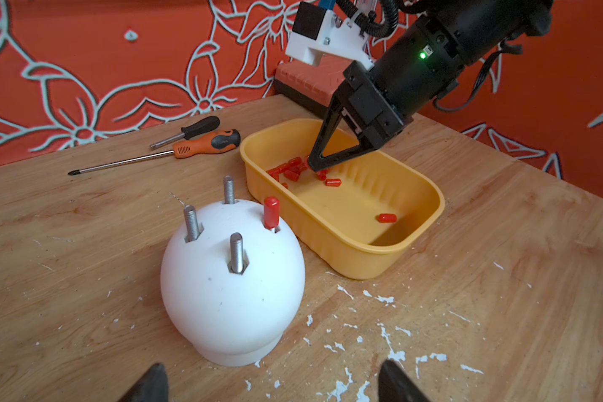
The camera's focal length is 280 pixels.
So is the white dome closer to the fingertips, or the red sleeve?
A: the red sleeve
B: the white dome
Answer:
B
